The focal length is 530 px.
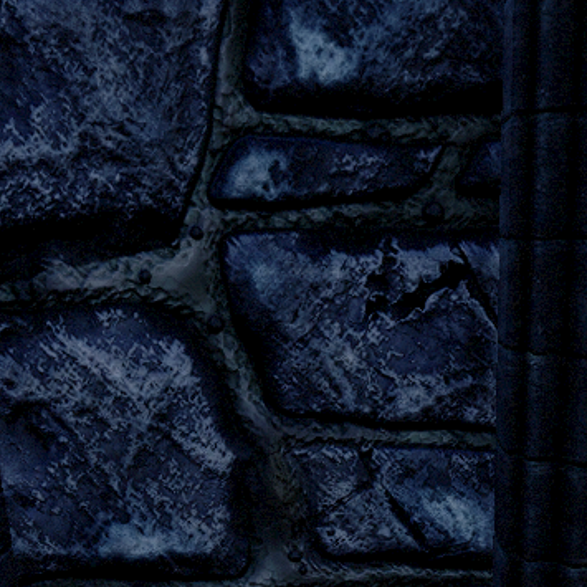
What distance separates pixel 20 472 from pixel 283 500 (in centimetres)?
72

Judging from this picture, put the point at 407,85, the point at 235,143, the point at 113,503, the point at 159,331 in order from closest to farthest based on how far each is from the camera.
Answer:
the point at 407,85 < the point at 235,143 < the point at 159,331 < the point at 113,503

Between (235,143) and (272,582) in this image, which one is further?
(272,582)

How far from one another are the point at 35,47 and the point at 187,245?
57cm

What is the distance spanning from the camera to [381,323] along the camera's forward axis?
4.45 feet

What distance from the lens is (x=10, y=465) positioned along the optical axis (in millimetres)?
1574

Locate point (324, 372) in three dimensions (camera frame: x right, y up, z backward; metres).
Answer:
(0.09, -0.21, -1.40)

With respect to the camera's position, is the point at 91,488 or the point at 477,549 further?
the point at 91,488

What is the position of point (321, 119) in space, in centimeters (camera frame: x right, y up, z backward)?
(8, 42, -131)

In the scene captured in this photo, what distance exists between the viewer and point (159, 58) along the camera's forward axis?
135cm

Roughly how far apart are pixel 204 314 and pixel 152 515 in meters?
0.59

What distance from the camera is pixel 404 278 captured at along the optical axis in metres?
1.33

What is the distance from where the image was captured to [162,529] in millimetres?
1538

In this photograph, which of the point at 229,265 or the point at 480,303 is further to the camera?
the point at 229,265

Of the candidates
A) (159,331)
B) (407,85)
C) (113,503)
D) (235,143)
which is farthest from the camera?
(113,503)

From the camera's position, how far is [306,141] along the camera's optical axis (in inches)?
52.1

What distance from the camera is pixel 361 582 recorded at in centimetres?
147

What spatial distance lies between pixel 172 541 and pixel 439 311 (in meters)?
0.99

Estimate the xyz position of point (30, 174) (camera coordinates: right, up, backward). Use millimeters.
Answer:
(-627, 288, -1443)

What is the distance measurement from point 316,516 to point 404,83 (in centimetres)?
116

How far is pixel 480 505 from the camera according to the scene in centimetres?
138

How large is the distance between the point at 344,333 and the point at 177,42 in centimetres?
80

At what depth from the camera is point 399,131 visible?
50.5 inches
